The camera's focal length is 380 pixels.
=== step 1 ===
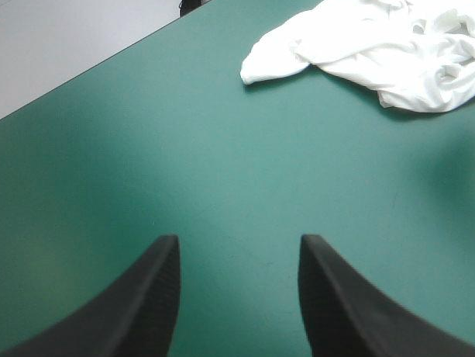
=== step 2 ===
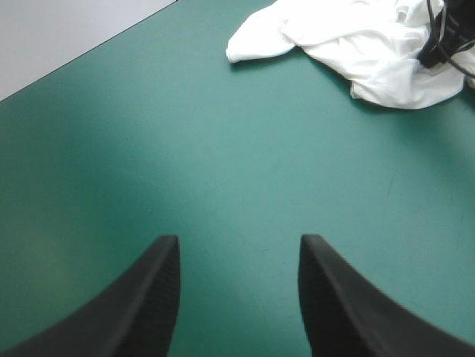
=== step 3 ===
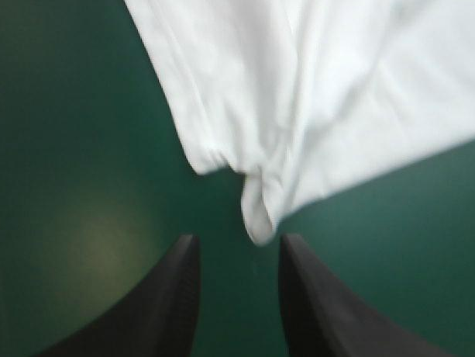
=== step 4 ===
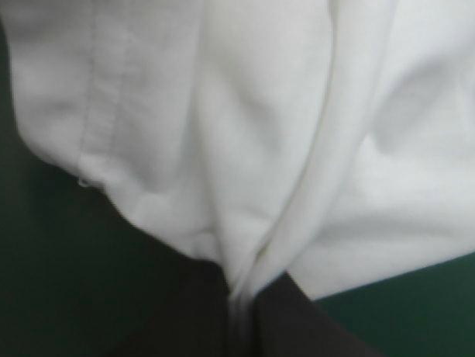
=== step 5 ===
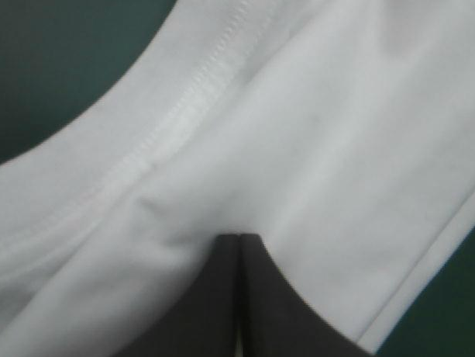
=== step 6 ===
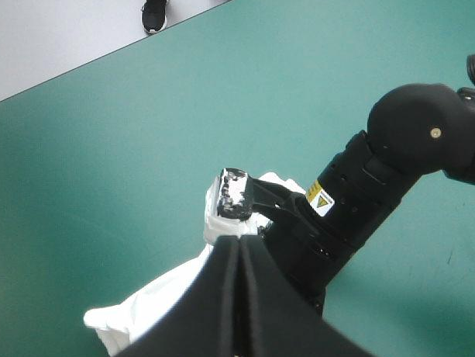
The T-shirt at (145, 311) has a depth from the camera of 16 in.
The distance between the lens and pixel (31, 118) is 21 in.
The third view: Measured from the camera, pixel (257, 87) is 10 in away.
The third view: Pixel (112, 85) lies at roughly 10 in from the camera.
